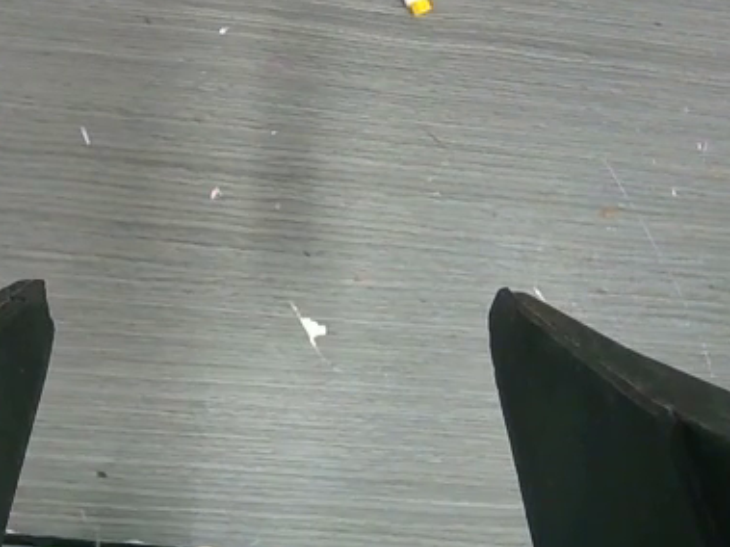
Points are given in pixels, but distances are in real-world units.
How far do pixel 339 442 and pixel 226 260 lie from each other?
92mm

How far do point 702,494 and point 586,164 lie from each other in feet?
0.87

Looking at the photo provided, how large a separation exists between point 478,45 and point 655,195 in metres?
0.10

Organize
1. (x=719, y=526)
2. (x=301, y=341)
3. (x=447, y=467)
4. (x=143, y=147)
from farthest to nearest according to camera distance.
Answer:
(x=447, y=467) > (x=301, y=341) > (x=143, y=147) > (x=719, y=526)

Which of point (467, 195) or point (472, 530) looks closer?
point (467, 195)

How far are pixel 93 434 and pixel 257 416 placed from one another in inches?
2.69

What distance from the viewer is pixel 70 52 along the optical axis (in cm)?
28.3

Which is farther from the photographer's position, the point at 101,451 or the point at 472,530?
the point at 472,530

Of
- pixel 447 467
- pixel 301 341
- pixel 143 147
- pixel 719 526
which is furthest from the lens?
pixel 447 467

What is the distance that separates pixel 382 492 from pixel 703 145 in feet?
0.67

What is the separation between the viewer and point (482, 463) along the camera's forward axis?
0.34m

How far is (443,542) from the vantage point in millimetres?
344

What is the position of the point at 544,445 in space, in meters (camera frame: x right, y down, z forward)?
(0.028, 0.027, 0.126)

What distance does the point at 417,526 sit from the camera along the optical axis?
34.1cm

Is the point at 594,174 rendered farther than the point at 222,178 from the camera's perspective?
Yes

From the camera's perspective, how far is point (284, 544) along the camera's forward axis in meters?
0.33

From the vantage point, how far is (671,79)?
33.1cm

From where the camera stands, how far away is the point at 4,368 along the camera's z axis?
0.12 m

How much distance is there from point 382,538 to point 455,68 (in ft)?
0.67

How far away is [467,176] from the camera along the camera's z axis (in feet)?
1.05

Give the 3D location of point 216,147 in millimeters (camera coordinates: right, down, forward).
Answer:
(-60, -51, 300)

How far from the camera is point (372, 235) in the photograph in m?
0.32

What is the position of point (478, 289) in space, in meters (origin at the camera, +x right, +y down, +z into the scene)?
(0.047, 0.006, 0.329)
